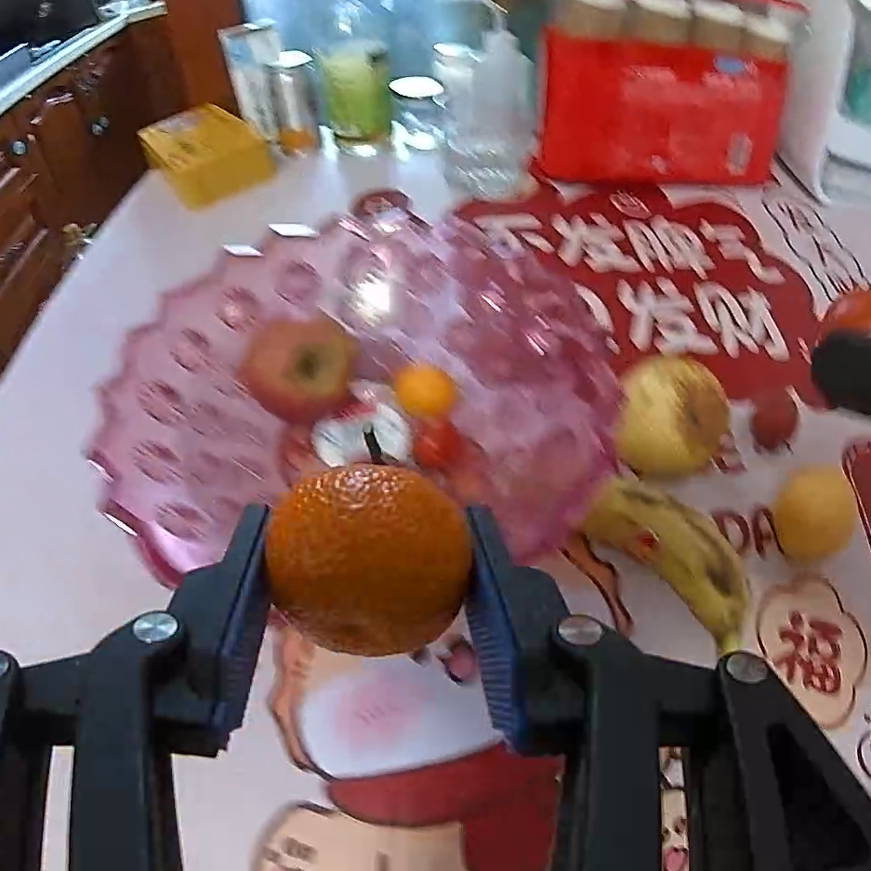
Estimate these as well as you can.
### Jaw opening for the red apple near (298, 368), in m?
Something like 0.063 meters.

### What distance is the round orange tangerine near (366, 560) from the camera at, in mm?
Roughly 91 millimeters.

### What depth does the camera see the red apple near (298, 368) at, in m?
Roughly 0.311 meters from the viewpoint.

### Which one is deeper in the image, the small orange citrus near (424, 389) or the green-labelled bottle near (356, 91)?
The green-labelled bottle is the farther one.

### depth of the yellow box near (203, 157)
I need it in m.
The yellow box near (203, 157) sits about 0.532 meters away.

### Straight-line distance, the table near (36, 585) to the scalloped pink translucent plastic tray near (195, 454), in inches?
Approximately 5.3 inches.

